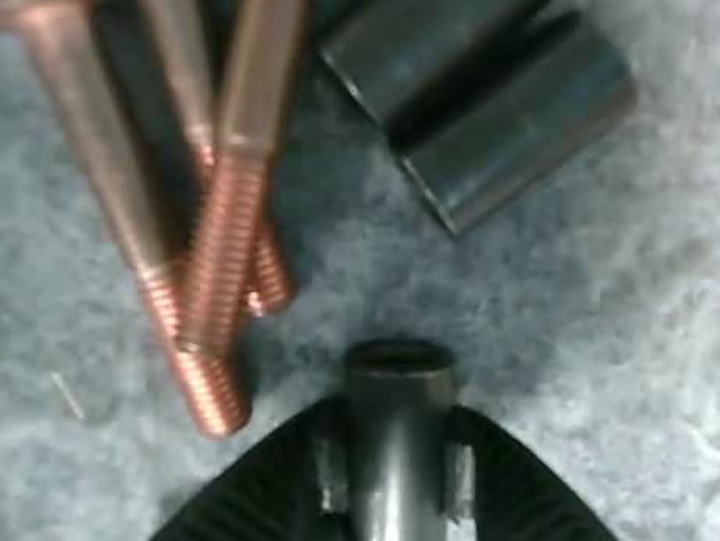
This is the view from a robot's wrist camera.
What's the distance from my viewpoint to the dark metal sleeve at [399, 385] in millimeters?

106 mm.

What's the distance from my viewpoint to pixel [355, 488] in millimeters?

112 mm.

What's the distance from my viewpoint to pixel [185, 10] in millimeters?

101 mm.

What's the distance from my viewpoint to pixel [511, 265] in millimeters?

117 mm.

What's the distance from my viewpoint to pixel [136, 413] in millimeters?

119 mm.

What's the distance from my viewpoint to pixel [138, 164] in millimeters?

105 mm.

Determine the distance from the dark metal sleeve at [399, 385] to pixel [185, 10]. Give it in millimeters.

That's roughly 61 mm.

